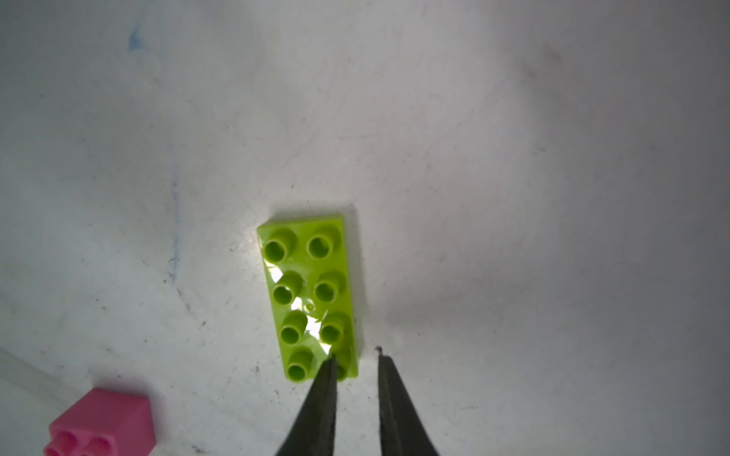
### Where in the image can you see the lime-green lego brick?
(312, 295)

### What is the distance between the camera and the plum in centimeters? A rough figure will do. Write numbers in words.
Not in frame.

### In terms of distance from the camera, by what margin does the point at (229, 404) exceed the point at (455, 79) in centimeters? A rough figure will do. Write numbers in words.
Four centimetres.

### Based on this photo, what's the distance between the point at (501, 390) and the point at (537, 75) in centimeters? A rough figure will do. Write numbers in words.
Twelve centimetres.

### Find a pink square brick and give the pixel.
(102, 422)

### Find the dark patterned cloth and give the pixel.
Not in the image.

